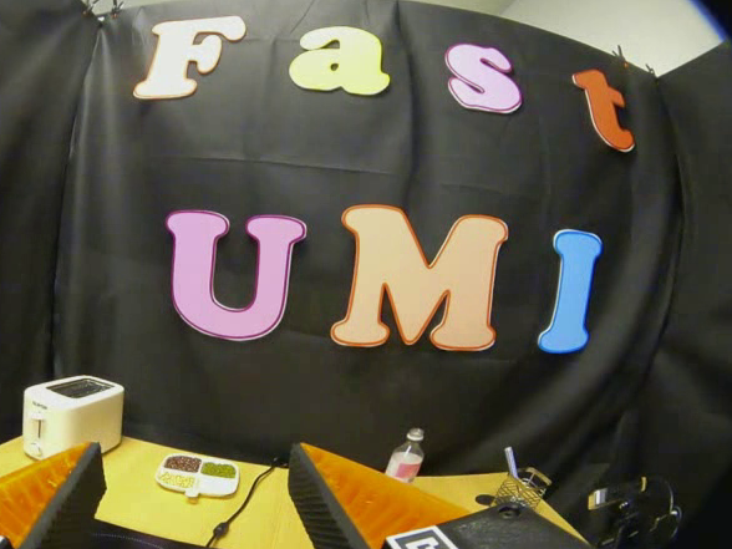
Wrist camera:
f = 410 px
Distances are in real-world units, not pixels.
Input: Measure the straight-line distance from the point at (95, 90) to the point at (467, 242).
Output: 96.9 centimeters
Input: depth from camera for the point at (273, 309)
Output: 79.4 centimeters
Input: How far is the point at (259, 60) from where the picture was taken?
Output: 79.2 centimeters
